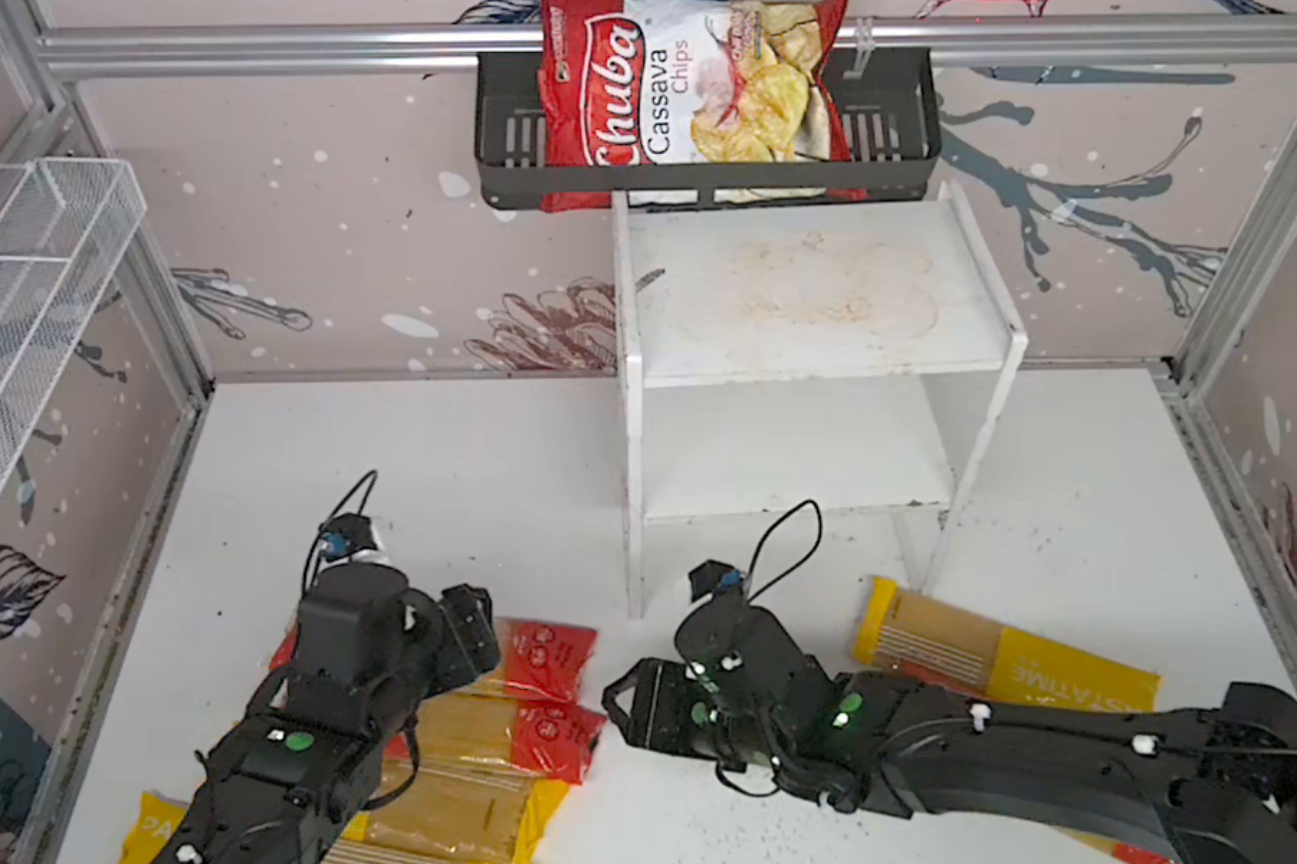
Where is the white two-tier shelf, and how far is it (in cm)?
(780, 365), 77.8 cm
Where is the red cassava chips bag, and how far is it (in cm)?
(620, 78), 88.1 cm
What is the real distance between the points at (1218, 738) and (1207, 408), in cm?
89.1
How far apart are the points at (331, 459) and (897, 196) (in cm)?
66.7
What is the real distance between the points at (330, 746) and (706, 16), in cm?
63.9
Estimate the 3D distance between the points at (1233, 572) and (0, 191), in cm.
120.4
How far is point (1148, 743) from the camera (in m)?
0.51
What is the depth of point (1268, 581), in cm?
109.9
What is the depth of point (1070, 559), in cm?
107.1
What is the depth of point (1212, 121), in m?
1.03
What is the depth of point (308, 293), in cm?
120.3
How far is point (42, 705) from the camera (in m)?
0.98
